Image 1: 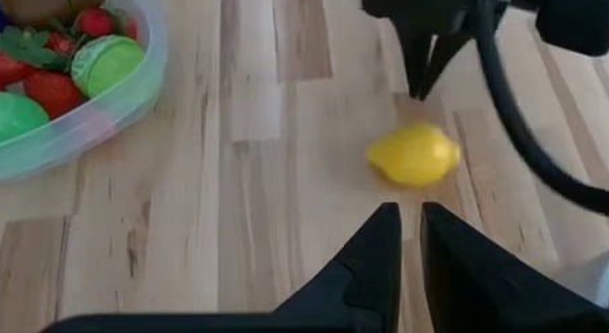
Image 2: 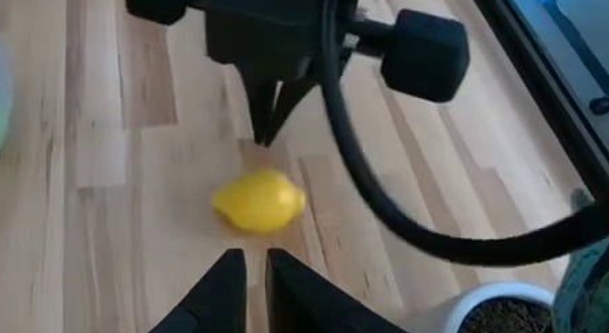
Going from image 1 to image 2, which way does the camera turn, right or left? Right
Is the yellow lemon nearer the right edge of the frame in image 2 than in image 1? No
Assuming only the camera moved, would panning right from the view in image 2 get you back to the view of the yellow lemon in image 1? No
